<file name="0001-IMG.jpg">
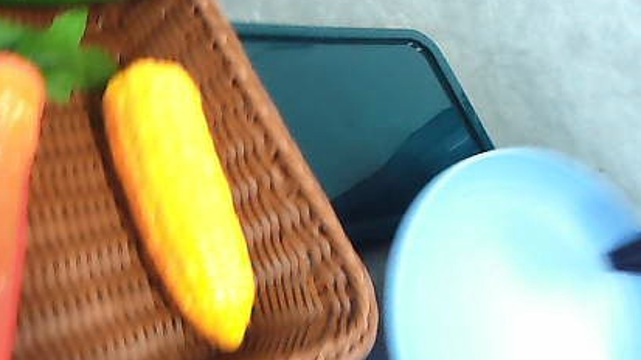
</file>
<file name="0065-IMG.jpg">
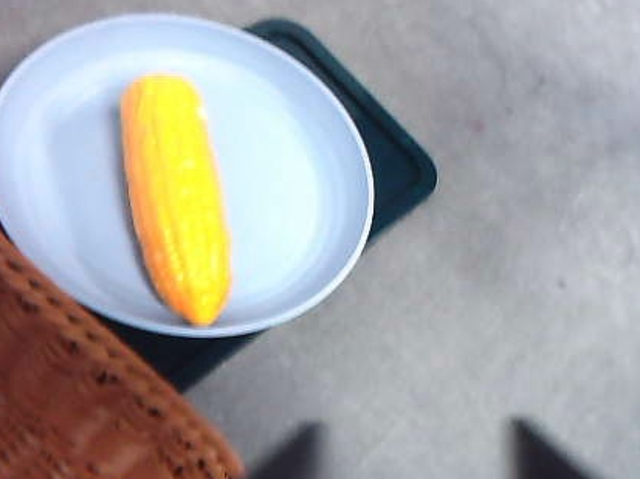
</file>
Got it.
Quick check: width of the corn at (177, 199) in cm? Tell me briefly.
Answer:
4.7 cm wide.
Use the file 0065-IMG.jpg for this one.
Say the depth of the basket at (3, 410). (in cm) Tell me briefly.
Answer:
That's 31.4 cm.
